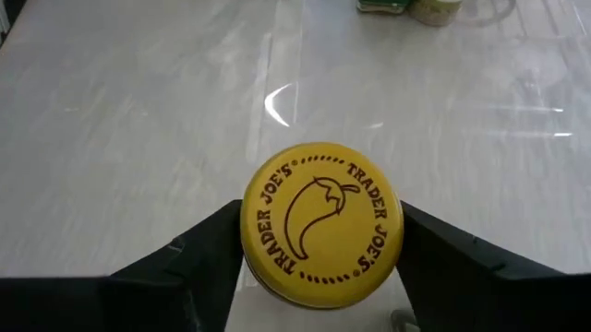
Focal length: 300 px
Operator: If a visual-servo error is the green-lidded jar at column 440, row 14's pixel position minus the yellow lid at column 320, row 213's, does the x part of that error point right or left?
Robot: right
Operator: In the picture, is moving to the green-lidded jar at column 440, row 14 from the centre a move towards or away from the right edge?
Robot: towards
